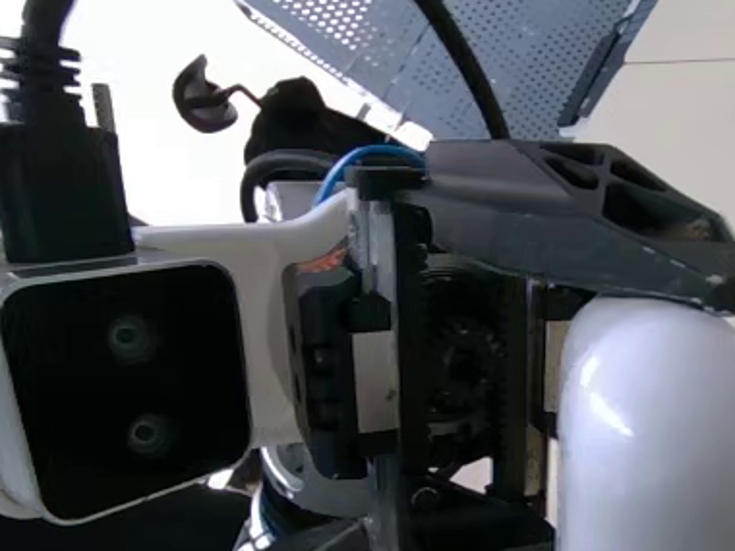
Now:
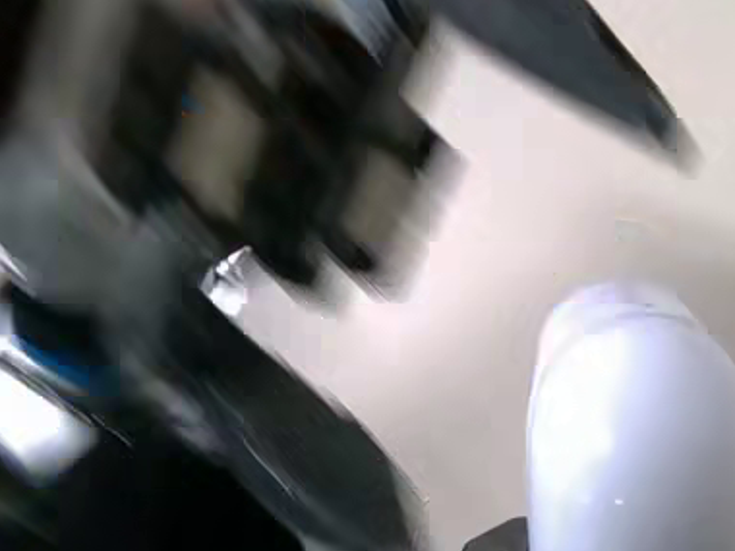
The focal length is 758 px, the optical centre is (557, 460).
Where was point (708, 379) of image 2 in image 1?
moved
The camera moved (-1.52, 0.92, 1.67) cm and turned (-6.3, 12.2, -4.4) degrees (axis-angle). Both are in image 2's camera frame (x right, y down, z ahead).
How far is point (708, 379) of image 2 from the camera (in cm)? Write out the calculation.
In image 1: it moved, so can't triangulate
Estimated depth ≈ 6.5 cm
